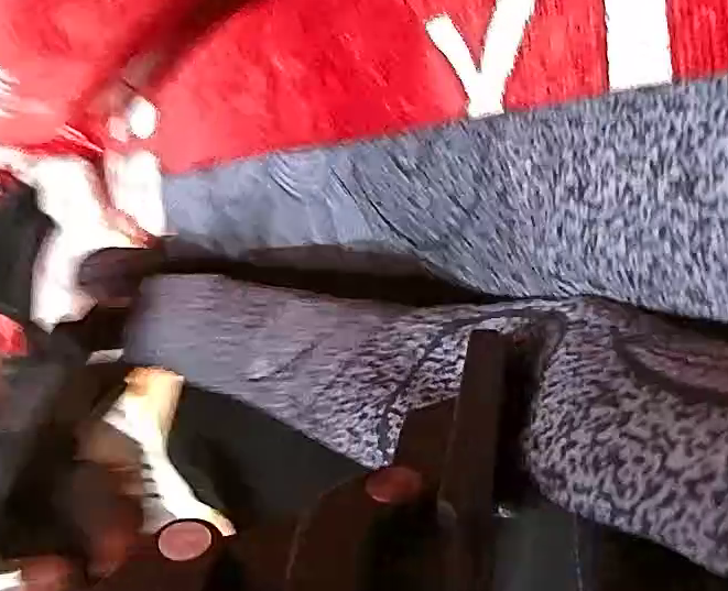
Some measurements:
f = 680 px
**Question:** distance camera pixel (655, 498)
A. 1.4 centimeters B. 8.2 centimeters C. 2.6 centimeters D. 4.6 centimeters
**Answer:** B

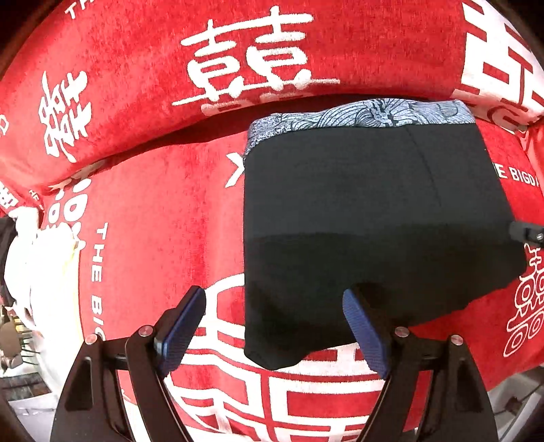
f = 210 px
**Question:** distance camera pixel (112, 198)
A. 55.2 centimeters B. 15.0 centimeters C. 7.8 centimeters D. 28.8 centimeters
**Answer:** D

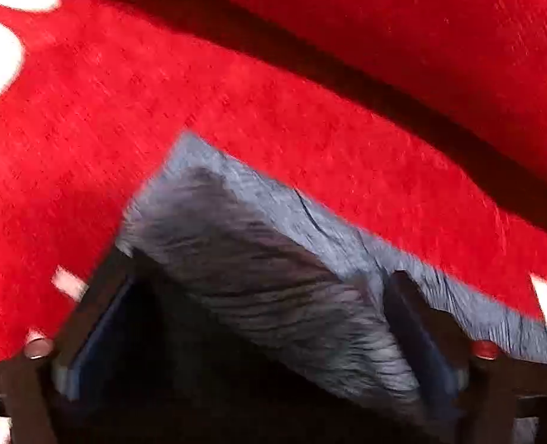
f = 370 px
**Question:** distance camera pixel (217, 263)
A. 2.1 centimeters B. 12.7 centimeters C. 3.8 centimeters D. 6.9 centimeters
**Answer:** B

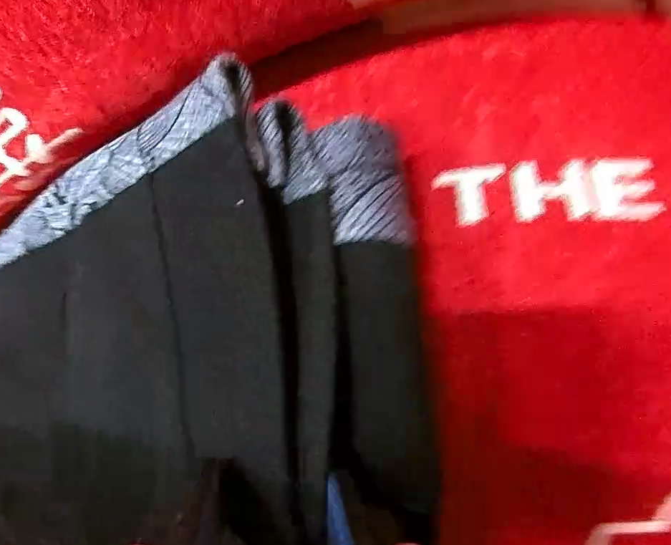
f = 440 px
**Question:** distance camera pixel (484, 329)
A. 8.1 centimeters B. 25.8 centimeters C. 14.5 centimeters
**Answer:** C

